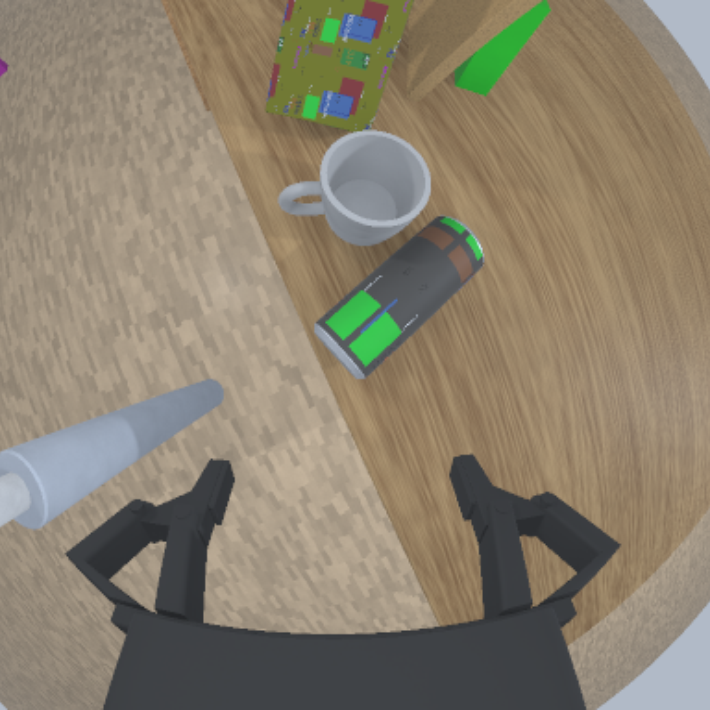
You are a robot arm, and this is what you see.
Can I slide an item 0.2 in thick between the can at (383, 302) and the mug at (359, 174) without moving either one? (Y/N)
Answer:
Y.
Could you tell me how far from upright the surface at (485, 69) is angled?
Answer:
0°.
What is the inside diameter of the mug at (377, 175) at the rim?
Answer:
2.6 in.
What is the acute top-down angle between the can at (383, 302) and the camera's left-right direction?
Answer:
42°.
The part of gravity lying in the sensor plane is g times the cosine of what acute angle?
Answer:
82°.
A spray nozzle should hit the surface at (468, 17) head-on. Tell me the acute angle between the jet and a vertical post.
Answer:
74°.
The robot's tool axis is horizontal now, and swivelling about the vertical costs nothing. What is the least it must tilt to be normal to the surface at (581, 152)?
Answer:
90°.
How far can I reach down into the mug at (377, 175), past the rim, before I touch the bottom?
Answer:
2.4 in.
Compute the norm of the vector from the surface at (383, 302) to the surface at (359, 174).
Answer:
4.7 in.
